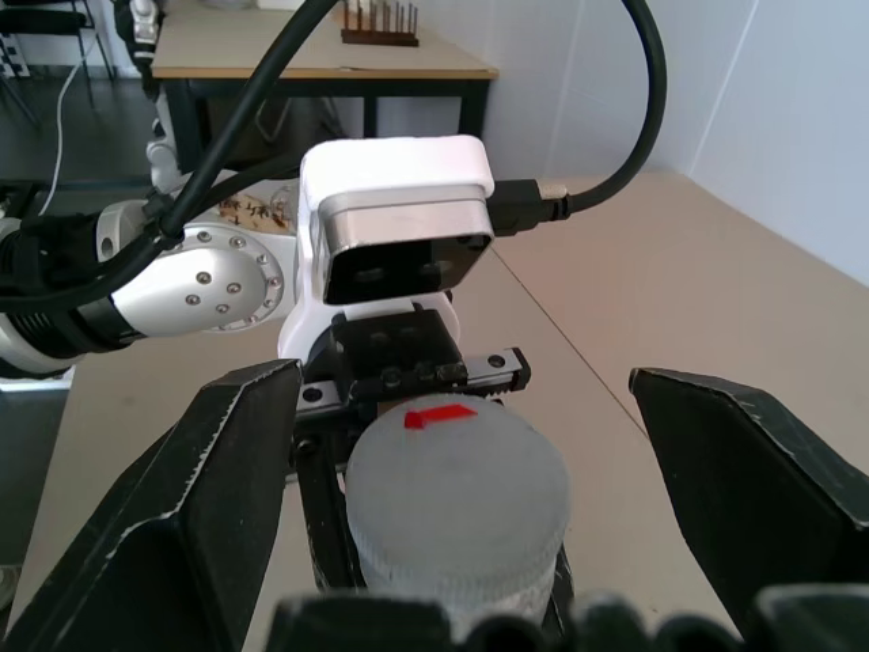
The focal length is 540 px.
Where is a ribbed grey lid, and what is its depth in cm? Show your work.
Pixel: (455, 496)
Edge pixels: (347, 474), (566, 532)
Apparent size = sqrt((566 - 347)^2 + (532 - 474)^2) = 227 px
Real size: about 4.5 cm
Depth = focal length * real size / apparent size = 540 * 4.5 / 227 = 10.7 cm
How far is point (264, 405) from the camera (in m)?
0.082
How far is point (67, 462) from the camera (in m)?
0.328
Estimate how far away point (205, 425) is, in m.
0.069
